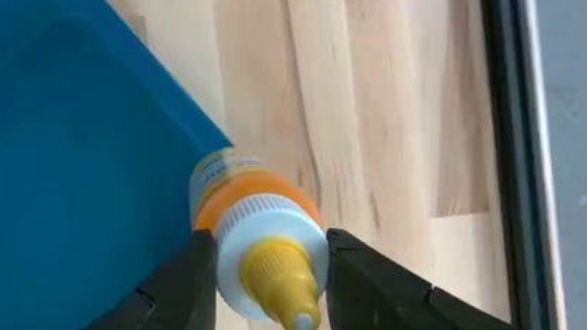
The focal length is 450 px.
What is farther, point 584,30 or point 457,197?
point 584,30

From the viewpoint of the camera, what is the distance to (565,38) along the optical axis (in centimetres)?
133.8

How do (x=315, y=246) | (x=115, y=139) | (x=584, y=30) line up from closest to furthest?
1. (x=315, y=246)
2. (x=115, y=139)
3. (x=584, y=30)

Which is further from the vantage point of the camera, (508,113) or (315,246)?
(508,113)

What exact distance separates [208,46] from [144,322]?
0.813 feet

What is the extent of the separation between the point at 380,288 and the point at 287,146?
0.223 metres

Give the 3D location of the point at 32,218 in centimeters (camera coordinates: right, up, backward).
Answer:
(-15.9, -3.3, -26.0)

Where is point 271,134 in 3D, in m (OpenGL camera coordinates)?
(-0.015, 0.019, -0.295)

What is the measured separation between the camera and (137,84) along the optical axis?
0.276 meters

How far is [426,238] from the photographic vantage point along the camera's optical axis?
319 mm

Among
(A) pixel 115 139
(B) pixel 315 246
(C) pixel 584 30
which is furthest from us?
(C) pixel 584 30

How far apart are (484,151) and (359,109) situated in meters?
0.092

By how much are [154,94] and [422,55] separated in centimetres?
17.9

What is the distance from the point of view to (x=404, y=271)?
0.280ft

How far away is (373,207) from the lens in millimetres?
311

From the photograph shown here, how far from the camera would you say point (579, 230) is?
1335 mm

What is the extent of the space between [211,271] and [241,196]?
3.8 cm

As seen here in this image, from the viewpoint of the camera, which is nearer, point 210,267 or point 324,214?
point 210,267

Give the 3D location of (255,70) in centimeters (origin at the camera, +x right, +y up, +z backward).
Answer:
(-2.5, 6.0, -29.4)

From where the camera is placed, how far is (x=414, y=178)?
1.041ft

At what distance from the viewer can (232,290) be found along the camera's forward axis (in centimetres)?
10.5

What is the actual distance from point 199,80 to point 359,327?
0.748 feet

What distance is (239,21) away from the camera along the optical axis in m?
0.292
